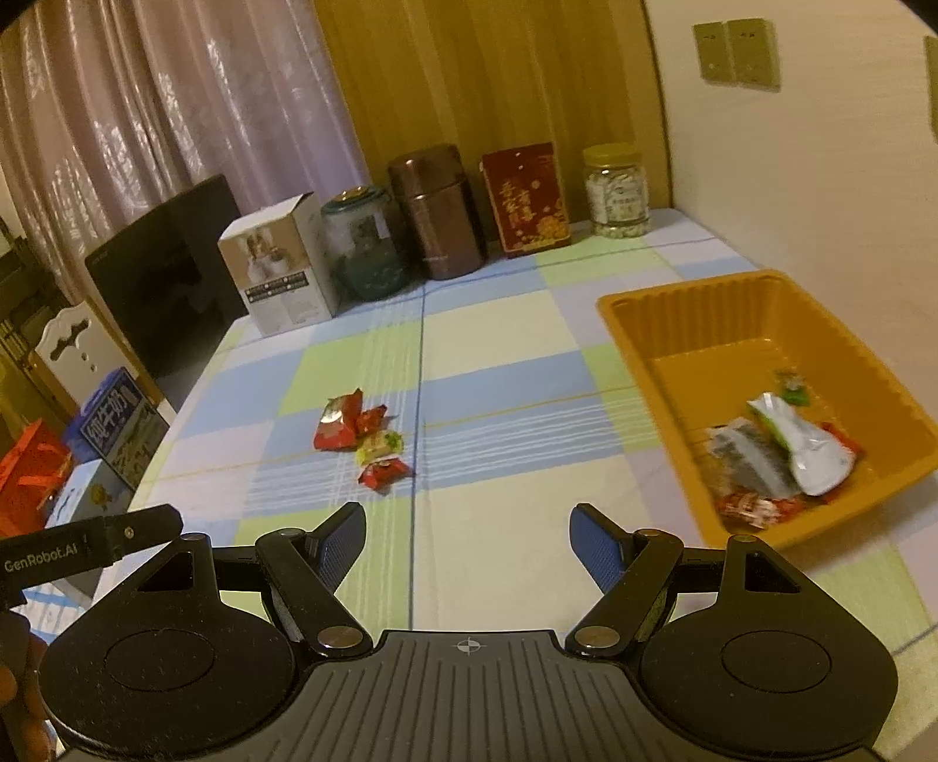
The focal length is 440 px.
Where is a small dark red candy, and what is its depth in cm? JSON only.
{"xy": [379, 475], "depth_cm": 36.3}
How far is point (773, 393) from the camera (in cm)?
32.1
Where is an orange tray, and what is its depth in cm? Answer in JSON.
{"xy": [702, 347], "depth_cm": 38.4}
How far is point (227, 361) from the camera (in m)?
0.638
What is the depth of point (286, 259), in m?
0.571
